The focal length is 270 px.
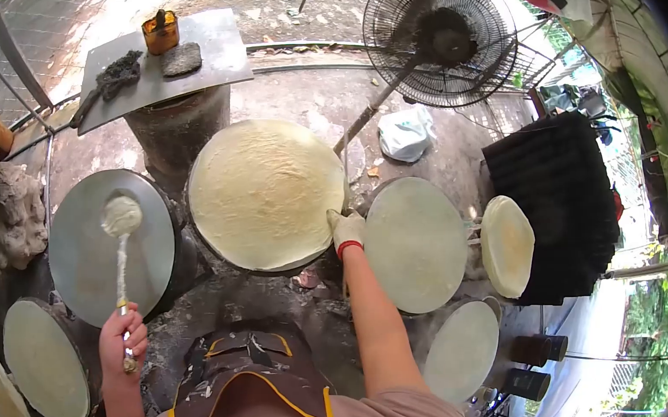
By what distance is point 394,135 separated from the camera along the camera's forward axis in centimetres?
175.1

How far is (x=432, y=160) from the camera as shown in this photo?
195.0cm

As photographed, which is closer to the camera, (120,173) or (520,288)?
(120,173)

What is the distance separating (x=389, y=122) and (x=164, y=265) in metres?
1.705

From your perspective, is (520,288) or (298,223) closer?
(298,223)

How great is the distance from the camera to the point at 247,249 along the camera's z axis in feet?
1.853

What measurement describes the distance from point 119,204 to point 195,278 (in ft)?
2.022

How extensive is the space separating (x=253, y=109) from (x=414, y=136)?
3.637 feet

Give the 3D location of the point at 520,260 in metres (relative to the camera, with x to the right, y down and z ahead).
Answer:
(0.756, 0.190, 0.852)

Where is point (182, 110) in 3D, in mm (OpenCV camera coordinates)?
(-366, -251, 544)

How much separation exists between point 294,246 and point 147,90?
531mm

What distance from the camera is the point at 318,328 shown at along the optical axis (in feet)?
4.568

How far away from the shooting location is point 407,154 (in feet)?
5.773

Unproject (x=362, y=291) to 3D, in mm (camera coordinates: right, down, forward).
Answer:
(53, 150, 465)

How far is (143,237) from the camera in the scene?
0.466m

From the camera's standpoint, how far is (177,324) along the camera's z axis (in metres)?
1.075

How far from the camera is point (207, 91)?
1.830 ft

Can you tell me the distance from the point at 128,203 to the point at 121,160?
118.4cm

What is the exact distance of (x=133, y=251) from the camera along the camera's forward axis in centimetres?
44.7

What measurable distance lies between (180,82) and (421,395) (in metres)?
0.744
